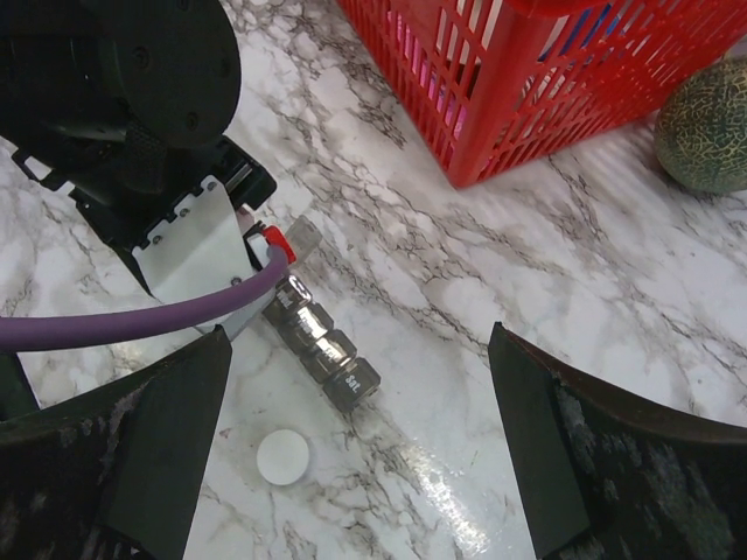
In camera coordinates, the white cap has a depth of 0.34 m.
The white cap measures 0.04 m across.
